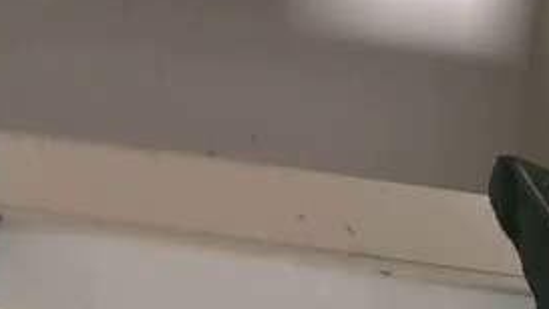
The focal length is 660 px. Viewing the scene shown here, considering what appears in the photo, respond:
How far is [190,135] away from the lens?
28.4 cm

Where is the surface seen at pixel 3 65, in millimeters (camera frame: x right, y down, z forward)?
(-118, -39, 276)

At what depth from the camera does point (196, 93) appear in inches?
11.23

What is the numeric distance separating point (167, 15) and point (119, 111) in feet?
0.152

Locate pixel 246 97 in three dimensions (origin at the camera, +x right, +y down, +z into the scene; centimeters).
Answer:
(-1.3, -2.5, 28.7)

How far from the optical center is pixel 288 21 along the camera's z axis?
0.947ft

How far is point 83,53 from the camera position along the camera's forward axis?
0.919ft

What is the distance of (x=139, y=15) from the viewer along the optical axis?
11.12 inches

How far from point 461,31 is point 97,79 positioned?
6.20 inches

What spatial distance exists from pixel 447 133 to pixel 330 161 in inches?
2.05

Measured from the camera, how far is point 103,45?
0.281m

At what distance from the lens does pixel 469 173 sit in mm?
292

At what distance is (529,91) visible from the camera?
0.298 meters

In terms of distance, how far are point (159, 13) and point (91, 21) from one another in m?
0.030

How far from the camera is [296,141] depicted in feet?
0.946

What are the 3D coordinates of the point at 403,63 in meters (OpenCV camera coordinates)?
(0.054, -0.039, 0.293)
